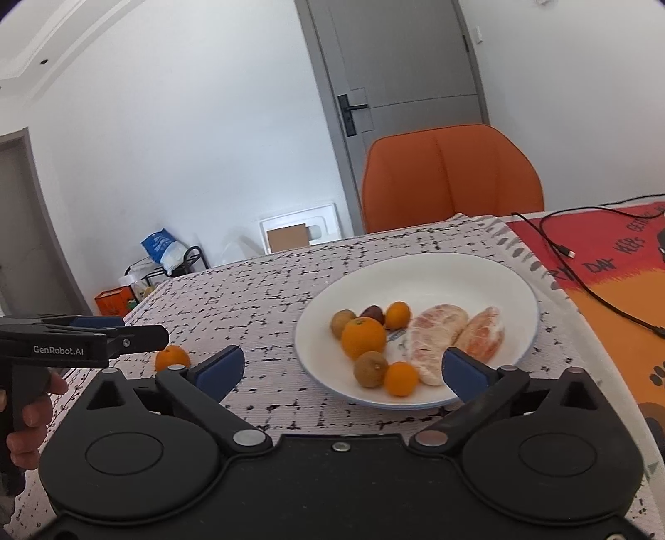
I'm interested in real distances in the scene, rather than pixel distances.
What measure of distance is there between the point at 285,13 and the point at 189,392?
188.6cm

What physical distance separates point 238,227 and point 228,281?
141.3 cm

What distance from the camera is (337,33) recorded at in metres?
1.270

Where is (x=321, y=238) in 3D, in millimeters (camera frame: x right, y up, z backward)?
(-112, 207, -1769)

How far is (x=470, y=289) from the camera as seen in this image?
0.283m

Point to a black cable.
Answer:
[582, 286]

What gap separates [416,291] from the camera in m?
0.310

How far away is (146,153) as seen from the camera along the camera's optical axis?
1642 mm

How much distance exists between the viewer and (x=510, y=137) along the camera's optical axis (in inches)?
47.55

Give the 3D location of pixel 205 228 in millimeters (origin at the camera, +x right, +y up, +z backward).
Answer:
(-867, 293, -1840)

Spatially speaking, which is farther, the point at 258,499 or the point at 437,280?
the point at 437,280

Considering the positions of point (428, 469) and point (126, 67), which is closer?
point (428, 469)

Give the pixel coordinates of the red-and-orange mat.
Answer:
[615,266]

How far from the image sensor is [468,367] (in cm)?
9.7

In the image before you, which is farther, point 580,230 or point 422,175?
point 422,175

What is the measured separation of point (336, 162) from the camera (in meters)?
1.599

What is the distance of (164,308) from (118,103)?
201.2 centimetres

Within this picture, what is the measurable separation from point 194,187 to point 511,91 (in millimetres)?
1819

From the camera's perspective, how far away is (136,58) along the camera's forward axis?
1337mm
